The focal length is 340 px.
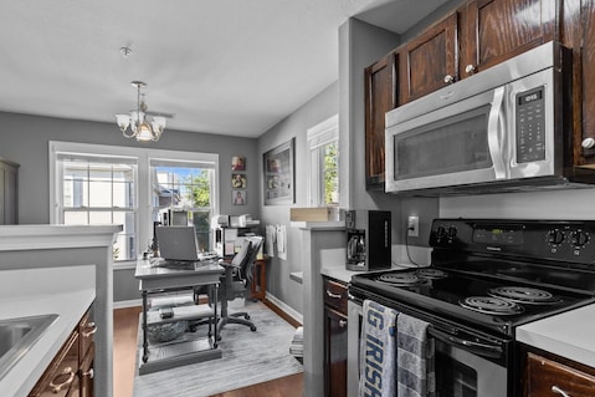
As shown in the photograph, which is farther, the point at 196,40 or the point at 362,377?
the point at 196,40

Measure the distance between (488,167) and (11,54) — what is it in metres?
3.45

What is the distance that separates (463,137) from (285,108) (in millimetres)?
2903

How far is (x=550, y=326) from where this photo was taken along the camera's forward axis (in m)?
0.97

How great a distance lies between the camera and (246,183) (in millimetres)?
5439

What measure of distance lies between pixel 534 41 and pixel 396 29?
1275 mm

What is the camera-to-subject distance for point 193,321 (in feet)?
11.8

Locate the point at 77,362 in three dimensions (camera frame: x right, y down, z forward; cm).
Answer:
(-78, 59, 121)

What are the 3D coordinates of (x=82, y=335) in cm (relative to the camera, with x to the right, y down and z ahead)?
(-80, 51, 127)

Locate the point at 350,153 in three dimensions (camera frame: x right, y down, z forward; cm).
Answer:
(36, -29, 224)

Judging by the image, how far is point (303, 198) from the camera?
13.1 feet

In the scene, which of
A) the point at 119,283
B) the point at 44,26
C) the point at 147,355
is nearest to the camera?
the point at 44,26

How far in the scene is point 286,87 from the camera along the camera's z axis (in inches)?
137

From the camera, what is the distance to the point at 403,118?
182cm

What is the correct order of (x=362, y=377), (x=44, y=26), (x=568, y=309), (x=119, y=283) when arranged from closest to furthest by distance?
(x=568, y=309) < (x=362, y=377) < (x=44, y=26) < (x=119, y=283)

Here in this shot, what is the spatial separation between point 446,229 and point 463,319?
36.0 inches

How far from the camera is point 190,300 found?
3780mm

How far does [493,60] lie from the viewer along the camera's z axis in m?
1.45

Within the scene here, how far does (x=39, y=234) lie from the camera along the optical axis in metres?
1.44

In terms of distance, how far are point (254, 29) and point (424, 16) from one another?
1154mm

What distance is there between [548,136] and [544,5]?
53 centimetres

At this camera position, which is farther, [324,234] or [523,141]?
[324,234]

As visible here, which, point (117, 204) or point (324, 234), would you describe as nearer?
point (324, 234)
